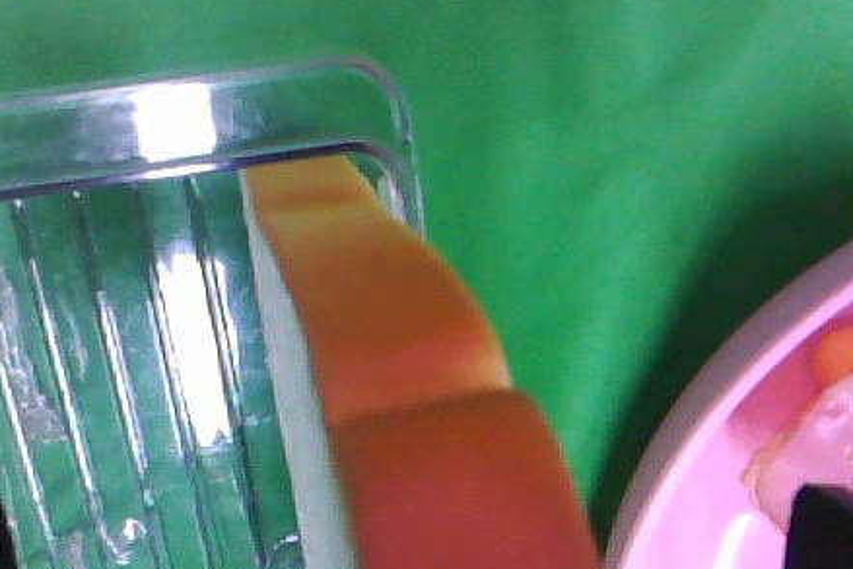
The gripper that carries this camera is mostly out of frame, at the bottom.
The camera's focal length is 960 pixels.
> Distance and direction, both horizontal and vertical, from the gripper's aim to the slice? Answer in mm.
Go 2 mm to the right and 30 mm up.
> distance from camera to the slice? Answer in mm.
74 mm.
